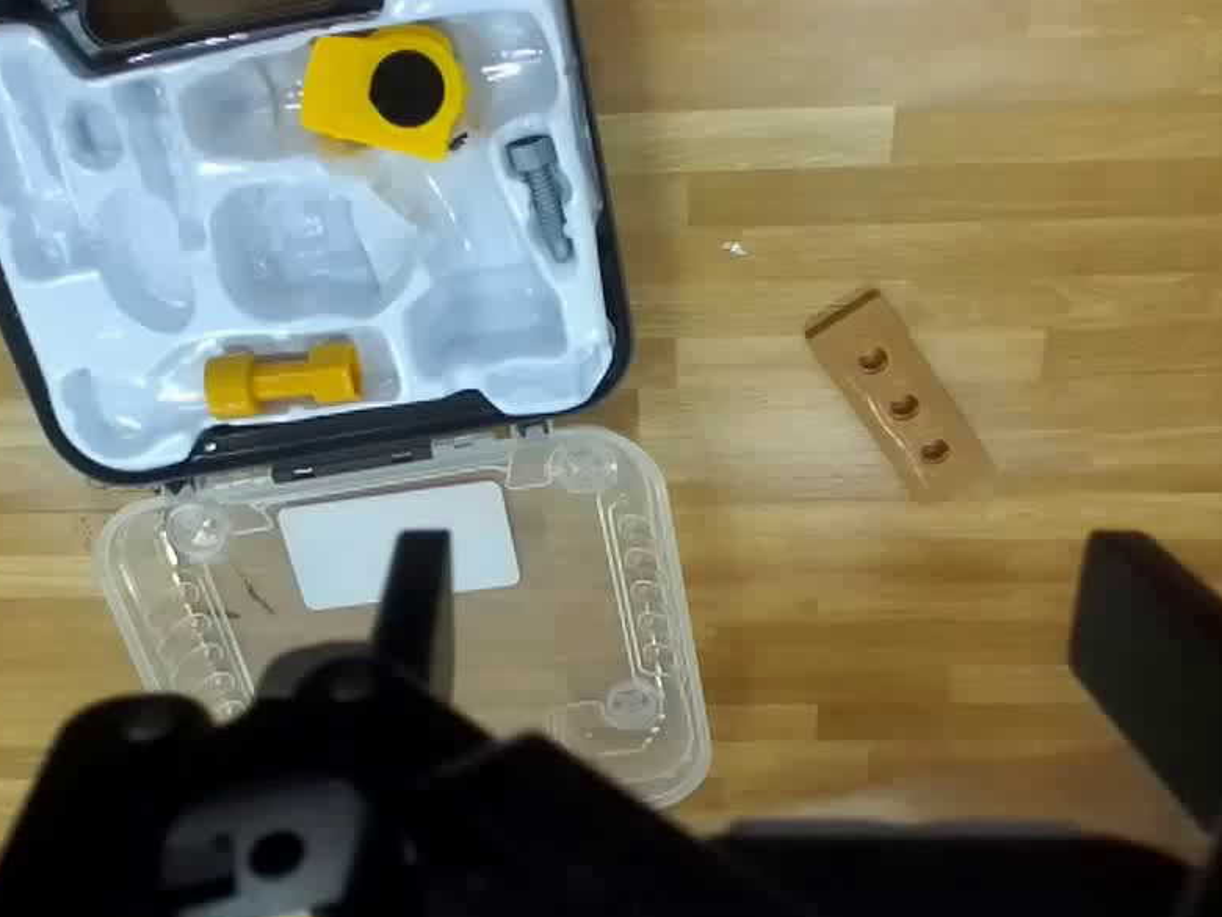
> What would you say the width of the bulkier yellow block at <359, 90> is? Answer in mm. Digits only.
66
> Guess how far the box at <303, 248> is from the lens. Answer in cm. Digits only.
51.5
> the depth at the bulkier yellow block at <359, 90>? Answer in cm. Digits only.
46.3
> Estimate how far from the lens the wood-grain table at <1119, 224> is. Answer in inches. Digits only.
20.8
